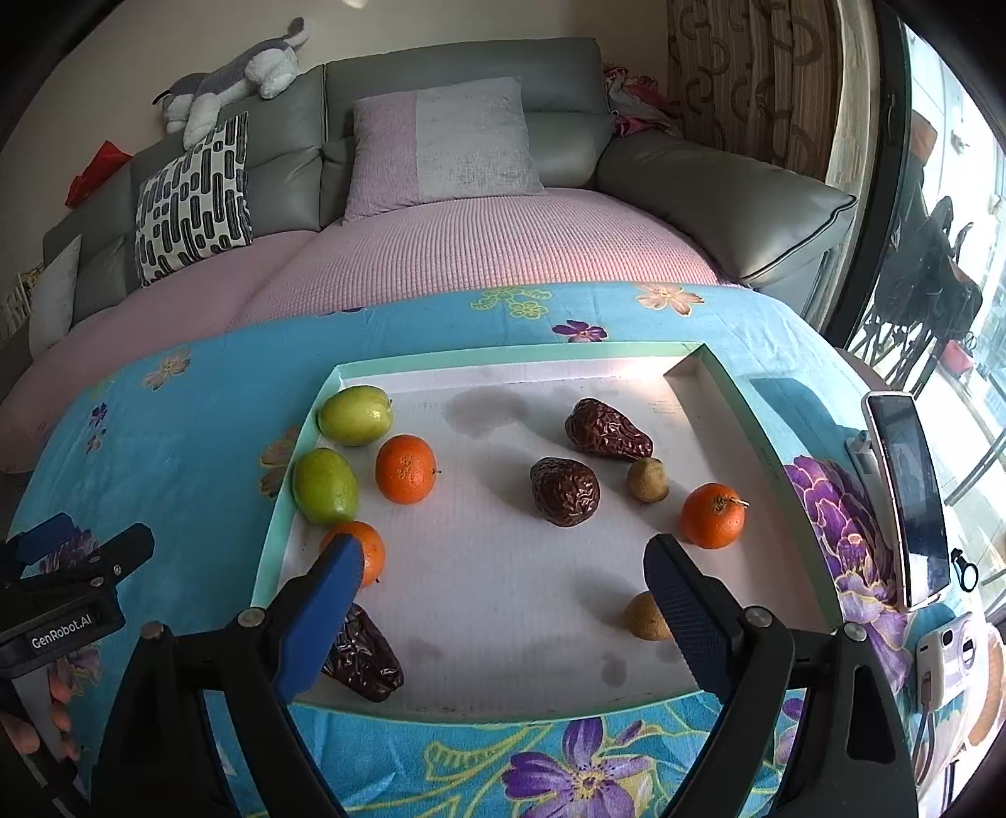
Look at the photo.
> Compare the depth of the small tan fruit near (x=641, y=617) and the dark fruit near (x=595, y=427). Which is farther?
The dark fruit.
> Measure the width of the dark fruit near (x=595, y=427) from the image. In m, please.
0.028 m.
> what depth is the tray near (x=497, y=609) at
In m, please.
0.175 m.
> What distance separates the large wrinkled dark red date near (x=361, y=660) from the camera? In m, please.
0.140 m.
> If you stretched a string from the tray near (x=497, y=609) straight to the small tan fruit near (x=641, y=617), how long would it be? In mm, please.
69 mm.
